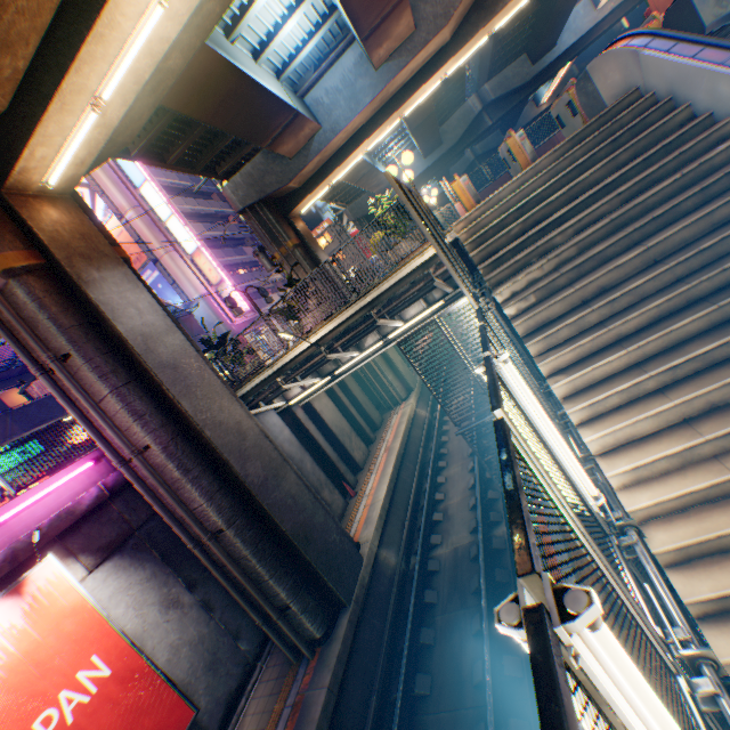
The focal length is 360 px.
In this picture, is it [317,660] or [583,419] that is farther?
[317,660]

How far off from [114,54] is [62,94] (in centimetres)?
123

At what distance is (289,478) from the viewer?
33.0ft

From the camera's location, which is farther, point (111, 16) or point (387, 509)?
point (387, 509)

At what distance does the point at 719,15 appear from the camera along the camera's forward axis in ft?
22.6

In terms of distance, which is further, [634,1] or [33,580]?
[634,1]

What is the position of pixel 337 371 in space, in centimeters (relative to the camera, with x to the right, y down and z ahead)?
(-98, 22, 1277)

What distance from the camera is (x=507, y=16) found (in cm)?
1616

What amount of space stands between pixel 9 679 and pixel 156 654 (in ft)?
9.18

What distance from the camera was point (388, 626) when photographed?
30.9ft

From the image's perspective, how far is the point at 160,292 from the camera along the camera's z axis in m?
32.0

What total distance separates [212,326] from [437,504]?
27.1 metres

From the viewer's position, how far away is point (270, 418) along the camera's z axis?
13539 mm

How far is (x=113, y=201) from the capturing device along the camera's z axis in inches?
1227

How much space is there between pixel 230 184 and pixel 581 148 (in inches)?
689

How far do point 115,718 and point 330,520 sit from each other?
556 centimetres

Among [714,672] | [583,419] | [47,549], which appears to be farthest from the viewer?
[47,549]

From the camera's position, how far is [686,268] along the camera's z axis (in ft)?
15.9

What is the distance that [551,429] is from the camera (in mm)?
3629

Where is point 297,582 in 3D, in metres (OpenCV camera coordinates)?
(-1.67, 5.36, 9.00)

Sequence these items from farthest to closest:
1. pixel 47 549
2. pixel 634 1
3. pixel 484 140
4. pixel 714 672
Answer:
pixel 484 140 > pixel 634 1 > pixel 47 549 > pixel 714 672

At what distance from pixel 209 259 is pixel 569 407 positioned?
33968 mm

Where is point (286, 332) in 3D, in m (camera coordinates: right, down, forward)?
(-2.08, -0.87, 9.72)
